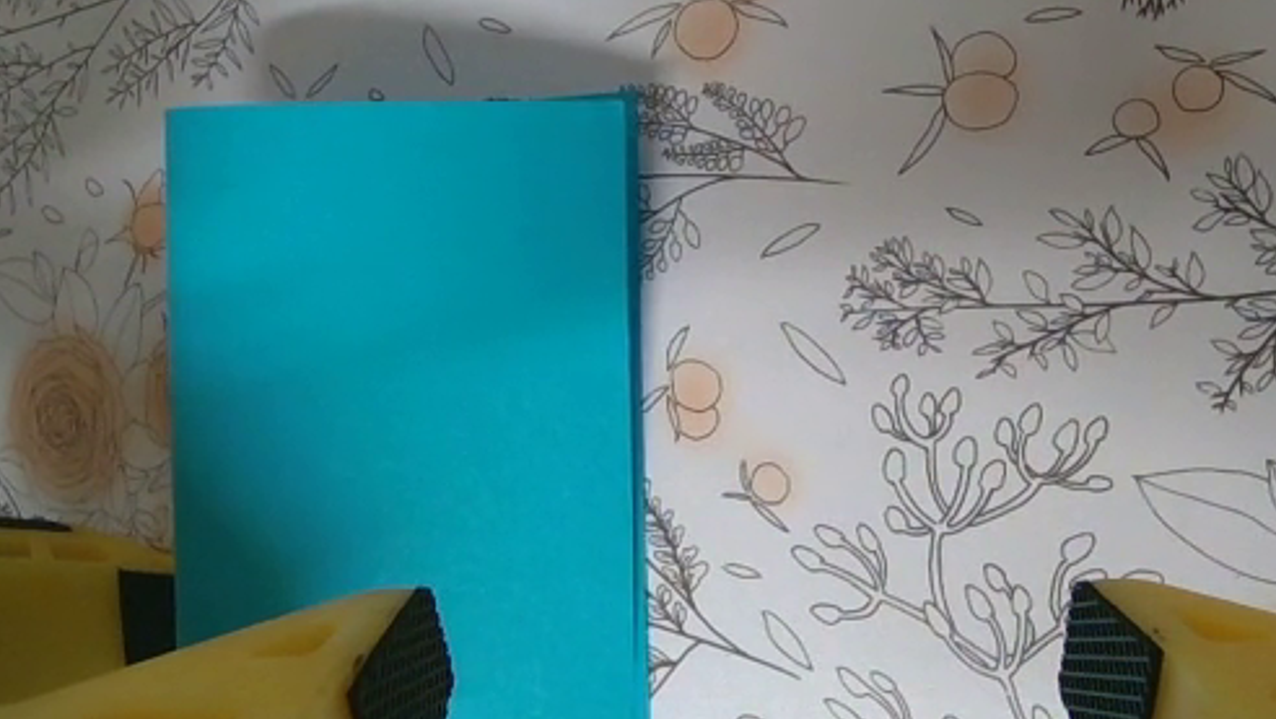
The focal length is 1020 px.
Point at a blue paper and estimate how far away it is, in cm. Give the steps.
Location: (405, 279)
Edges: (176, 491), (638, 482)
Size in the image = sqrt((638 - 176)^2 + (491 - 482)^2) = 462 px
Actual size: about 8.3 cm
Depth = focal length * actual size / size in the image = 1020 * 8.3 / 462 = 18.3 cm
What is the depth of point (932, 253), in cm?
15.7
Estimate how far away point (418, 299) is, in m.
0.168
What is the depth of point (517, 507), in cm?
17.0
